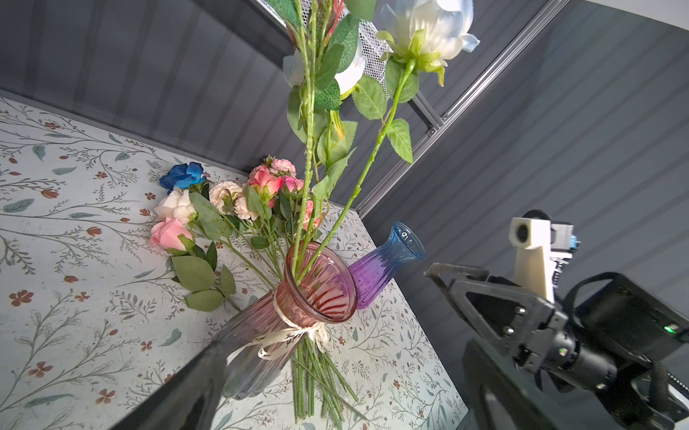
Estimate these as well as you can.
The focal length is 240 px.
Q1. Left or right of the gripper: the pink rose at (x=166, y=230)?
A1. left

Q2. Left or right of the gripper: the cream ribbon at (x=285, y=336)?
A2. left

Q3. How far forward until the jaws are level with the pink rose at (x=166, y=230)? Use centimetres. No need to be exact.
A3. 26

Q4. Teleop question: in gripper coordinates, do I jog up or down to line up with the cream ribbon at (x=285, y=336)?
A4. down

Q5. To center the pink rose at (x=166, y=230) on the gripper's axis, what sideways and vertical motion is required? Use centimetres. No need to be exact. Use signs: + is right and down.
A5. -27, 10

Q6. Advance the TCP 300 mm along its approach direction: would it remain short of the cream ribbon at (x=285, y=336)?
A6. no

